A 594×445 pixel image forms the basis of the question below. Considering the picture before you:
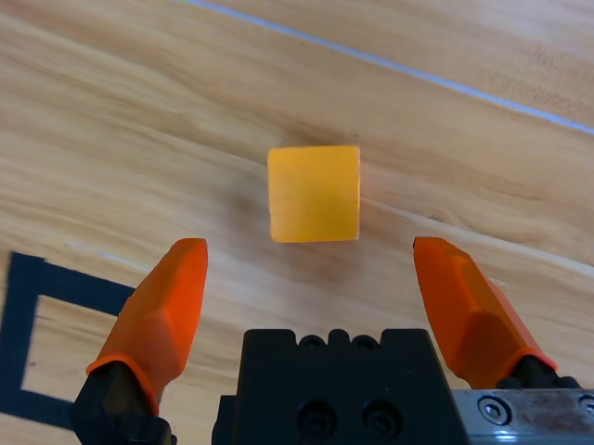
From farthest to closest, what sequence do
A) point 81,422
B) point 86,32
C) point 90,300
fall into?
point 90,300
point 86,32
point 81,422

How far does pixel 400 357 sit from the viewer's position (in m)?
0.08

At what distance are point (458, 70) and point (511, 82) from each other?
0.091ft

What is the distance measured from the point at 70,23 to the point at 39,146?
6.5 cm

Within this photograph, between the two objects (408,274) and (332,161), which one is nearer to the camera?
(332,161)

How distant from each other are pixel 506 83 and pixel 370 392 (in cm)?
17.8

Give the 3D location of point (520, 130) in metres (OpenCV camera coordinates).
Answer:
(0.114, -0.051, 0.185)

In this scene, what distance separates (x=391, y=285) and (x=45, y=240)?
7.62 inches

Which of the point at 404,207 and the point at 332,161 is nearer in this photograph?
the point at 332,161

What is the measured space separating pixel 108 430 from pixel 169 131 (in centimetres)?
15.1

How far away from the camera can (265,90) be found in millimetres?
184

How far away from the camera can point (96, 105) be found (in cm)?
18.7

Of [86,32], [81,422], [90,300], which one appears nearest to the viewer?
[81,422]

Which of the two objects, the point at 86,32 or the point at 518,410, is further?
the point at 86,32

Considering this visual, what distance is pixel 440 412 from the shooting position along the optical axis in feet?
0.21

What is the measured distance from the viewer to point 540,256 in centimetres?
19.6

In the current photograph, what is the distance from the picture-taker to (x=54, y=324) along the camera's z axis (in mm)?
209

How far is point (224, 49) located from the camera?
0.593 ft

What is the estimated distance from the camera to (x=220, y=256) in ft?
0.66

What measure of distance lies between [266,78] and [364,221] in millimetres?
89

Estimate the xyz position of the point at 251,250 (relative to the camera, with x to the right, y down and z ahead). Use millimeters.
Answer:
(-25, 11, 199)

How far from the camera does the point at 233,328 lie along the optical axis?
0.21 meters

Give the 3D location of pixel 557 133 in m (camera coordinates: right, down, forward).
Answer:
(0.134, -0.049, 0.184)
